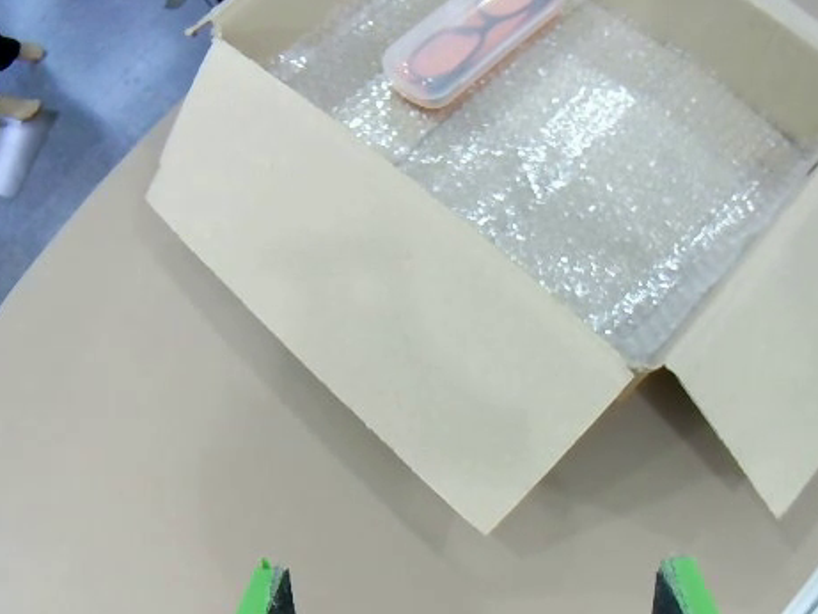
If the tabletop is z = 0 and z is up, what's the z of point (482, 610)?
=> 0 millimetres.
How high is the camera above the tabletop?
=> 403 millimetres.
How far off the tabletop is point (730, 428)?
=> 86 millimetres.
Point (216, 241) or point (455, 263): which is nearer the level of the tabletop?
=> Point (216, 241).
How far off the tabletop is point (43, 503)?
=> 0 millimetres.
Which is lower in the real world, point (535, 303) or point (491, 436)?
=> Point (491, 436).
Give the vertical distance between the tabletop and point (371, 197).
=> 92 millimetres.
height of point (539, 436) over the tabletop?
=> 77 millimetres.
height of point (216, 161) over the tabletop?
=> 66 millimetres.
